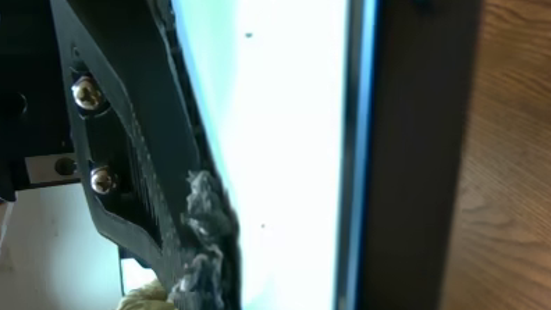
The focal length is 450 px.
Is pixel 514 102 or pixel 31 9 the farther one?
pixel 514 102

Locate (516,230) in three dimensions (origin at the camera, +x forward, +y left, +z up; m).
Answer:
(0.353, -0.193, -0.060)

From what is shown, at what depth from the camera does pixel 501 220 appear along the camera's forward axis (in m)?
0.370

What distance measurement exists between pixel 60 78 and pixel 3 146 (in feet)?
0.087

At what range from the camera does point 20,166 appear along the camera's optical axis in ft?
0.421

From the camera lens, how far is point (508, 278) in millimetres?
360

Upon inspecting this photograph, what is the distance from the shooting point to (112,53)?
83mm

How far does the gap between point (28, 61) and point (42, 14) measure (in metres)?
0.013

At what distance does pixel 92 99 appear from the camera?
100mm

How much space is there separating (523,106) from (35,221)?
157.55 inches

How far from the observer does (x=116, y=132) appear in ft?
0.339

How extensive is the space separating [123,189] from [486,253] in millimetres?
364

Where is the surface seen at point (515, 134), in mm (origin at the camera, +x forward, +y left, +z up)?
(357, -191, 17)

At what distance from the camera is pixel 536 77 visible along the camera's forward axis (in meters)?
0.338

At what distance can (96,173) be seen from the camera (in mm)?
105
